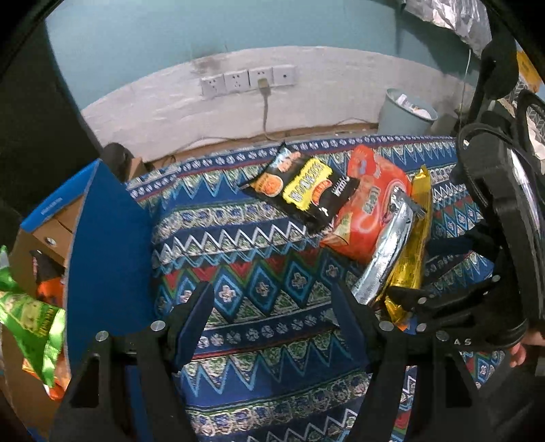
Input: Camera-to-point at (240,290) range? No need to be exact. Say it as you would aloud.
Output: nineteen centimetres
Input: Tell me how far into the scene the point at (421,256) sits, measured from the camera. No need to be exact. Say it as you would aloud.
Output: seventeen centimetres
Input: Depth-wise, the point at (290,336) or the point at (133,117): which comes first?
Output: the point at (290,336)
